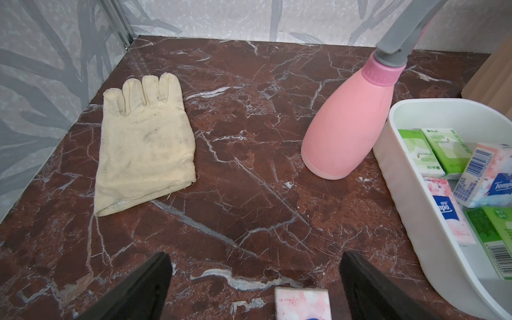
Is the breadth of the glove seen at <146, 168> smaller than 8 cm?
No
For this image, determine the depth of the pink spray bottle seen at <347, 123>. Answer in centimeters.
19 cm
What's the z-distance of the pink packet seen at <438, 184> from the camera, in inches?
9 in
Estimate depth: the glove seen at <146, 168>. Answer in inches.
10 in
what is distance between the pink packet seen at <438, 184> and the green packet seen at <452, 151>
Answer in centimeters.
6 cm
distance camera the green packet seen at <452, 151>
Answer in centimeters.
25 cm
